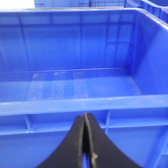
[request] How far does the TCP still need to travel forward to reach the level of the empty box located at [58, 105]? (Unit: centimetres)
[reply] Estimated 2.3 cm.
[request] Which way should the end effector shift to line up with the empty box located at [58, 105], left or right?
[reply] Pretty sure it's left.
